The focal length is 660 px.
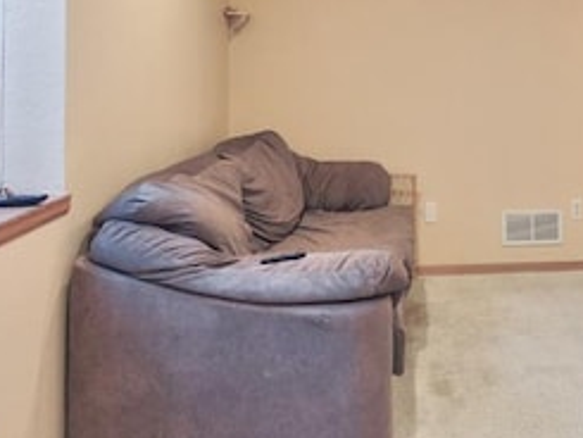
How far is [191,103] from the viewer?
3.12m

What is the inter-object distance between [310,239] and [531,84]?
177 cm

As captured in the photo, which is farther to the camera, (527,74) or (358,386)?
(527,74)

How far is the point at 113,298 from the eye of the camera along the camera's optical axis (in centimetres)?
197

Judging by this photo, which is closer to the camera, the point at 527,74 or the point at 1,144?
the point at 1,144

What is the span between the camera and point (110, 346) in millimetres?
1992

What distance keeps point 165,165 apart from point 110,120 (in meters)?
0.57

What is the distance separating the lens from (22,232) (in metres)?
1.78

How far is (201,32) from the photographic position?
127 inches

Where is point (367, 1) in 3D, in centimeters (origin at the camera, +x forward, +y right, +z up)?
(372, 44, 127)

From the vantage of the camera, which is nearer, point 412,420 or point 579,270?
point 412,420

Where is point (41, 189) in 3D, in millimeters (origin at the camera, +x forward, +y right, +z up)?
(1970, -624, 98)

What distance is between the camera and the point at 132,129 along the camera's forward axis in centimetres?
241

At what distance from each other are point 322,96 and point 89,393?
89.2 inches

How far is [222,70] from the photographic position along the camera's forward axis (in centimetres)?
372

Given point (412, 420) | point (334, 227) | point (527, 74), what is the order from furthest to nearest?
point (527, 74) > point (334, 227) > point (412, 420)

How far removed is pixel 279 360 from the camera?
191 centimetres

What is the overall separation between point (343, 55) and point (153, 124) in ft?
5.03

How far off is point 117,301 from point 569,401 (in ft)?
5.17

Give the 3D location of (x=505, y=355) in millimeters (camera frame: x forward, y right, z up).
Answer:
(2774, 915, -582)

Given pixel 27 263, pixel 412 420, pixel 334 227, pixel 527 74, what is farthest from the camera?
pixel 527 74

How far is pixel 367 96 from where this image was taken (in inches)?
150

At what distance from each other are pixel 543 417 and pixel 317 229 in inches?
49.7
